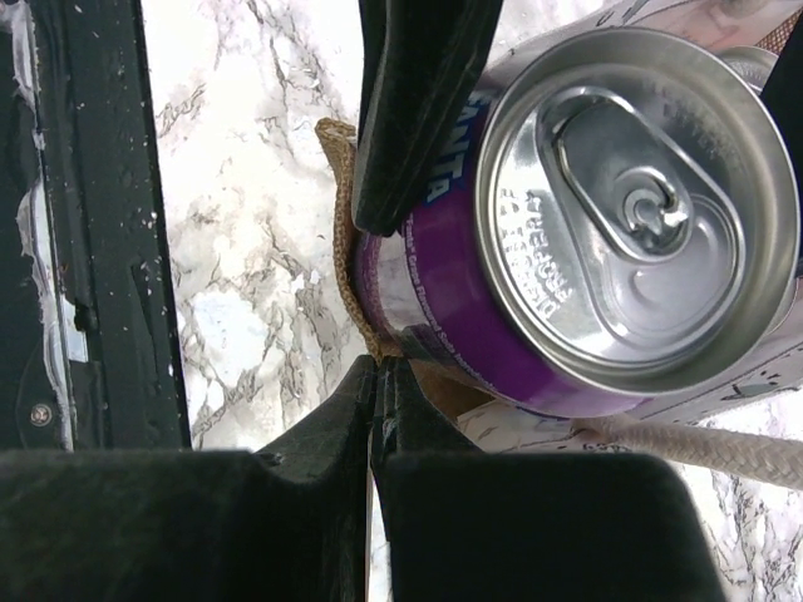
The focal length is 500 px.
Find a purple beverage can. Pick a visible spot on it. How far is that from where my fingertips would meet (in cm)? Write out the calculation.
Where the fingertips would meet: pixel (381, 364), depth ~ 14.9 cm
Purple beverage can: pixel (595, 256), depth ~ 7.3 cm
Forward = object depth - fingertip depth = 7.3 - 14.9 = -7.6 cm
Right of the fingertips ~ 3.5 cm
Down from the fingertips ~ -2.5 cm
Total distance = sqrt(forward**2 + right**2 + down**2) = sqrt((-7.6)**2 + 3.5**2 + (-2.5)**2) = 8.7 cm
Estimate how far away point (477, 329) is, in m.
0.075
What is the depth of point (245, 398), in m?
0.290
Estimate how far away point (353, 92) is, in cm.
30.3
